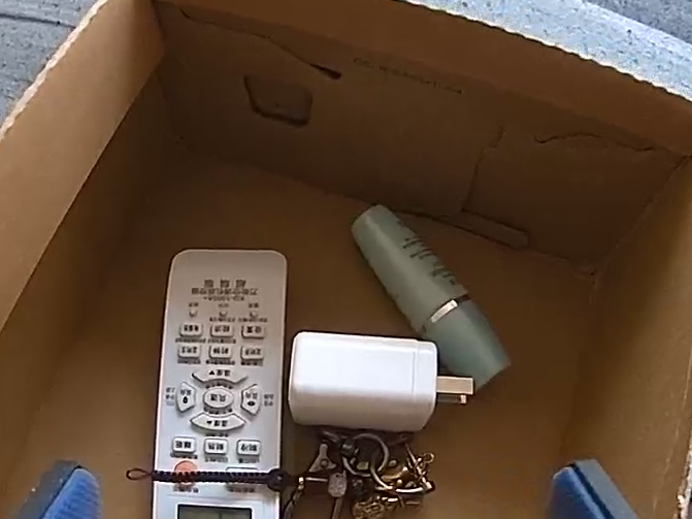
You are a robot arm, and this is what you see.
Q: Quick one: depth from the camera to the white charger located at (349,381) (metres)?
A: 0.213 metres
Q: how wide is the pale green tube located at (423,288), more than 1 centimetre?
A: yes
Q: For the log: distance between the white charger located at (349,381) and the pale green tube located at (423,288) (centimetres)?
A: 5.5 centimetres
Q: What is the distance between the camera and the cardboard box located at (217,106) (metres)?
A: 0.266 metres
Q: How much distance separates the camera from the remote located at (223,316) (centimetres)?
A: 24.1 centimetres
